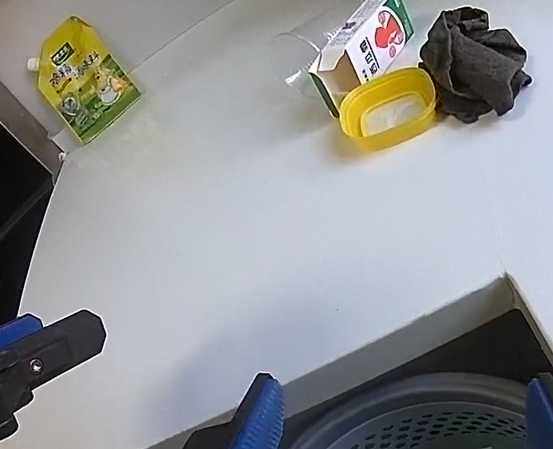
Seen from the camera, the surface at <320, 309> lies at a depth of 280 millimeters.
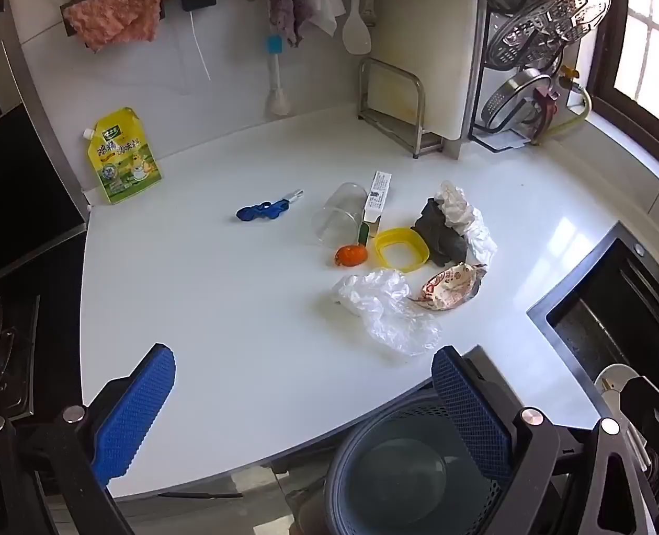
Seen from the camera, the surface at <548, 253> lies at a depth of 445 millimeters.
